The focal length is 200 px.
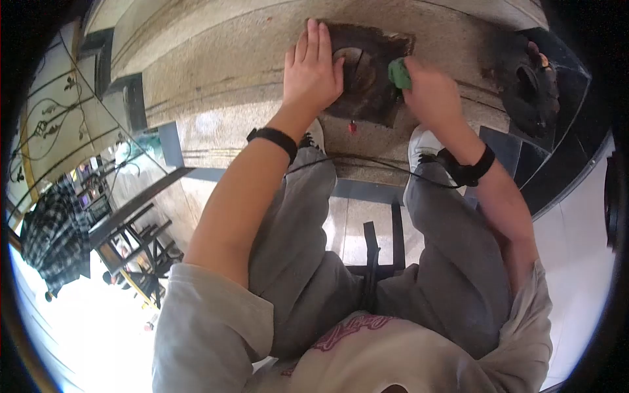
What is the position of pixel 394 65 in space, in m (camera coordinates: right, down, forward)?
(0.125, -0.217, 0.244)

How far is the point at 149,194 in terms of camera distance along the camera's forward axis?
80.7cm

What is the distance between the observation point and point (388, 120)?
0.337 meters

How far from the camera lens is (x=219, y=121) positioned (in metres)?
0.680

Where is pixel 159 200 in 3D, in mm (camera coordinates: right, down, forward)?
(-1521, -29, 1545)

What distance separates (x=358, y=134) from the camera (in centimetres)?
57.0

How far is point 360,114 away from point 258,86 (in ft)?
0.860

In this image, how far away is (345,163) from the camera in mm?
617

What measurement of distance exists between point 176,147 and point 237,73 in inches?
25.13

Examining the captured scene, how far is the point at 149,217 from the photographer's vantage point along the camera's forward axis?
5.898ft

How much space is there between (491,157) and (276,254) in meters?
0.335

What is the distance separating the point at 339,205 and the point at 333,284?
68.3cm

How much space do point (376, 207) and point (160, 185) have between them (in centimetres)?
112.5

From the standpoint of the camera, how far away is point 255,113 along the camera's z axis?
63.3 centimetres

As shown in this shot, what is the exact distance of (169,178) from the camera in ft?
2.843

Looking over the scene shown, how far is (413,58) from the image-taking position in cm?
20.9

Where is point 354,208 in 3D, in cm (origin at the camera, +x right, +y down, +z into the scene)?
(18.7, 2.4, 94.5)
